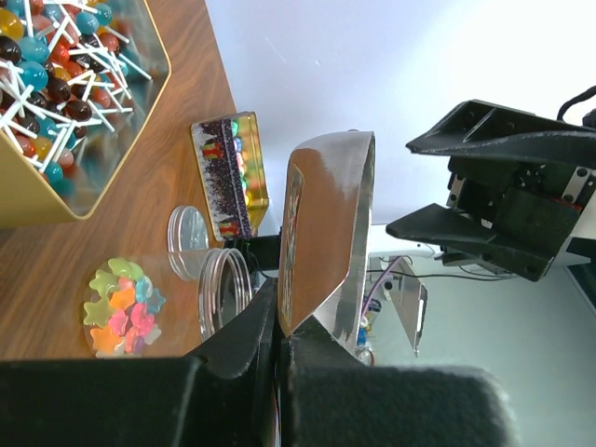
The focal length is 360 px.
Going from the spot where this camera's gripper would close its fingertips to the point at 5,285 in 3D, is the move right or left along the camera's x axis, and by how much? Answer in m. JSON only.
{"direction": "left", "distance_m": 0.154}

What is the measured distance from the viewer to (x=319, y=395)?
0.03 meters

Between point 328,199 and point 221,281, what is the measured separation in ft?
0.64

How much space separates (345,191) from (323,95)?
706 mm

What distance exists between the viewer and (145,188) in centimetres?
35.0

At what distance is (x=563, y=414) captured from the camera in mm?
2187

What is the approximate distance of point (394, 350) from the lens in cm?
287.3

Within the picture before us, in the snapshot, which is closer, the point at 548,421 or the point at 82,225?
the point at 82,225

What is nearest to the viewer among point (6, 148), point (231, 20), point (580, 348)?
point (6, 148)

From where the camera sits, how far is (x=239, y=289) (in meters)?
0.32

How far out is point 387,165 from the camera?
2.835 ft

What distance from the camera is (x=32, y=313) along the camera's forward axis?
20.9 cm

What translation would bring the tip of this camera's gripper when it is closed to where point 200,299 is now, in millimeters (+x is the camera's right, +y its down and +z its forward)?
(-63, 25, 100)

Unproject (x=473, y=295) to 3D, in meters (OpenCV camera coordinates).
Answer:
(1.271, 0.519, 2.706)

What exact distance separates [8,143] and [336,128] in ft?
2.32

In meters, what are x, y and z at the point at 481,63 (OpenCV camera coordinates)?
(0.344, -0.315, 0.694)

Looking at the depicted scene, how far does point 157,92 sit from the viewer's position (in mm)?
292

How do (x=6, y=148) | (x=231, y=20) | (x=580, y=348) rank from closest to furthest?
(x=6, y=148) → (x=231, y=20) → (x=580, y=348)

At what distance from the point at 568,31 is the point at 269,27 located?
0.54 metres

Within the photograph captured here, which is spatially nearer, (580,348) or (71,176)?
(71,176)

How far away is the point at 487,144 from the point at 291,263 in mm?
197

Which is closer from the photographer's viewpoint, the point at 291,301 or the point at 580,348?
the point at 291,301

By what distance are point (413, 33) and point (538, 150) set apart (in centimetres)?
52.6

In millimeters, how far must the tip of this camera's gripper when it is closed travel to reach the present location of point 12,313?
162

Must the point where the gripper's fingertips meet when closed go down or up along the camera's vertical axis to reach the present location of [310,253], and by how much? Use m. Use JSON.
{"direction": "up", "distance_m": 0.017}

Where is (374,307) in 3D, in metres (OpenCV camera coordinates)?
(0.597, 0.686, 3.064)

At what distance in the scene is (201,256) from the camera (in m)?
0.27
